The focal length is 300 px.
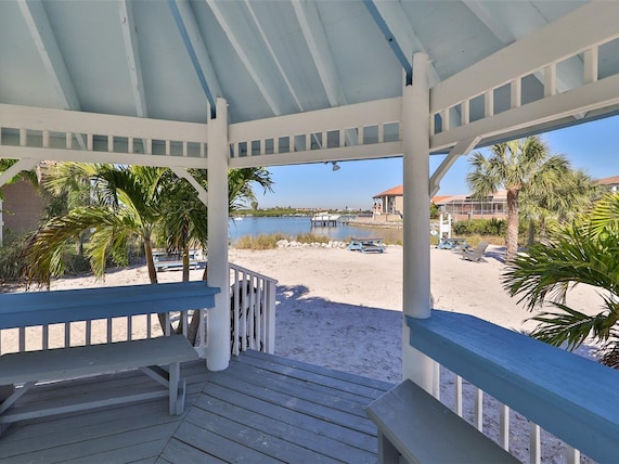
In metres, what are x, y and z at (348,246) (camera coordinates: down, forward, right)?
(0.82, 17.04, 2.17)

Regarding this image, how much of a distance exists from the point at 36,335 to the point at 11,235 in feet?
24.1

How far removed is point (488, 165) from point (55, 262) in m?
13.0

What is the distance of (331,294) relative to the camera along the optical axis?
8.28m

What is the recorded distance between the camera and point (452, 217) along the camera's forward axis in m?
23.5

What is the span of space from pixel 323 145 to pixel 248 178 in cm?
178

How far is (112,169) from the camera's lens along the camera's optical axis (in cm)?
356

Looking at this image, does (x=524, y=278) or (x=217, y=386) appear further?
(x=217, y=386)

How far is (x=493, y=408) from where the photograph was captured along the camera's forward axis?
3.69 metres

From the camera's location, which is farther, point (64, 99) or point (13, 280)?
point (13, 280)

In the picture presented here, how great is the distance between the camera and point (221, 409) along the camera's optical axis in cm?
256

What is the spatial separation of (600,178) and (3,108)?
595 inches

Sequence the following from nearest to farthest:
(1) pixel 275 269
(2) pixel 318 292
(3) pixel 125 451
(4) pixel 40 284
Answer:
(3) pixel 125 451 → (4) pixel 40 284 → (2) pixel 318 292 → (1) pixel 275 269

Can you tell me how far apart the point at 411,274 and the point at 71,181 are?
4.47 metres

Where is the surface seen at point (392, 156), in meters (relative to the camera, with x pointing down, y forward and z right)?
(-0.63, 2.53, 0.69)

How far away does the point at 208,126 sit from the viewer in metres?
3.09

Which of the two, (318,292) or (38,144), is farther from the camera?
(318,292)

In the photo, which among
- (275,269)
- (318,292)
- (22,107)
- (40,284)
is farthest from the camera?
(275,269)

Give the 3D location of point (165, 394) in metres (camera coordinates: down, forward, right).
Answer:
(1.39, 2.53, -1.24)

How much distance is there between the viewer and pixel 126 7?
98.0 inches

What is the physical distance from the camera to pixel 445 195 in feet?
102

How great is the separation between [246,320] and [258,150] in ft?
7.03

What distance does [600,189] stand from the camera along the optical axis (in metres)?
10.2
